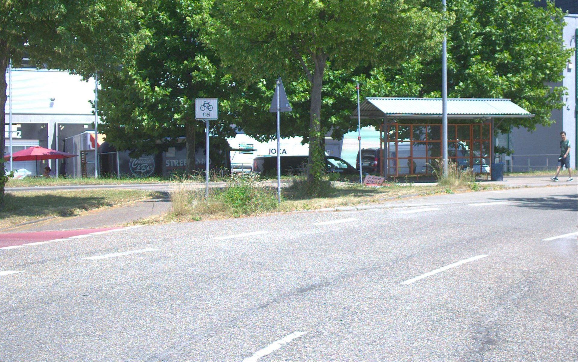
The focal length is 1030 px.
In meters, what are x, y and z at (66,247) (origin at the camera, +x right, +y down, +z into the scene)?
(-3.37, 1.07, 15.74)

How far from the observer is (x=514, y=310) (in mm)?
10169

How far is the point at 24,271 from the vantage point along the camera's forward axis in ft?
41.7

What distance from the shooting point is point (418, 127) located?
115ft

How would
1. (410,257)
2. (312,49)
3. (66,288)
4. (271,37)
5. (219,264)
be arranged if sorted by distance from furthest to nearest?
(312,49)
(271,37)
(410,257)
(219,264)
(66,288)

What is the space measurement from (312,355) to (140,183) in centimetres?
2546

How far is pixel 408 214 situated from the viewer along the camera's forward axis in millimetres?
21274

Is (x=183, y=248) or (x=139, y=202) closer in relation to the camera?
(x=183, y=248)

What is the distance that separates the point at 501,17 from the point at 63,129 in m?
31.8

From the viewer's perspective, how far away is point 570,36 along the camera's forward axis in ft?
128

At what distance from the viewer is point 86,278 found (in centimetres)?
1199

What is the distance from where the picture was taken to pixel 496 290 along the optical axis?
1151cm

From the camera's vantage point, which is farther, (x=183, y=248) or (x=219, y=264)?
(x=183, y=248)

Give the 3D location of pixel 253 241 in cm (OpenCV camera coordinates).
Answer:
(-53, 101, 1636)

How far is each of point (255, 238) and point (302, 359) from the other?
9.07m

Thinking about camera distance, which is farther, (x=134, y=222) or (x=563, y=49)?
(x=563, y=49)

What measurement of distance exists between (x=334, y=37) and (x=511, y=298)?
14.5 meters

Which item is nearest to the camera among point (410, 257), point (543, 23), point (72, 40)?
point (410, 257)

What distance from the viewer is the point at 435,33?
24183 mm

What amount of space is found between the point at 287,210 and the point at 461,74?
17400 mm

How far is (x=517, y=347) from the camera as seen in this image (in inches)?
327

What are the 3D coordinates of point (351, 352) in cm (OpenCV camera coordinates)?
(50, 135, 802)

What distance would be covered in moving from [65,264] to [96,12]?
28.2 ft
